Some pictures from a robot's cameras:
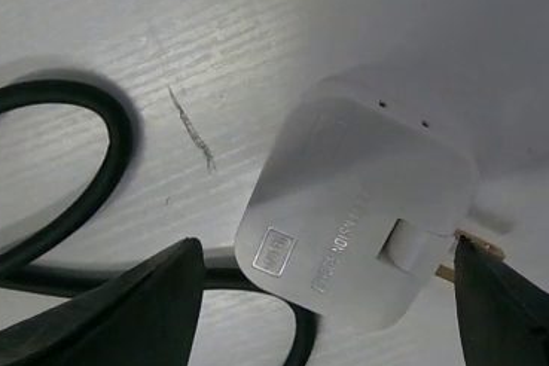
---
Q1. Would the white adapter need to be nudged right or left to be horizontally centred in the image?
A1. left

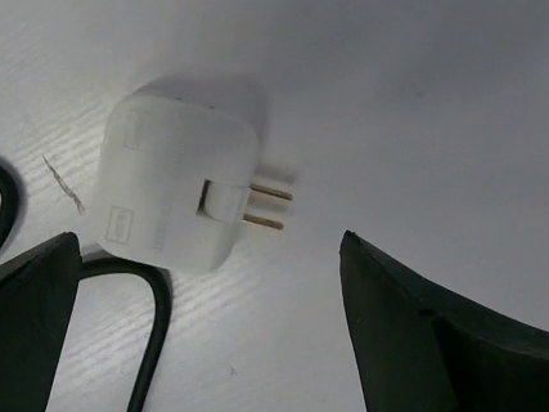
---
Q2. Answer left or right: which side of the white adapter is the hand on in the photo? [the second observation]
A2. right

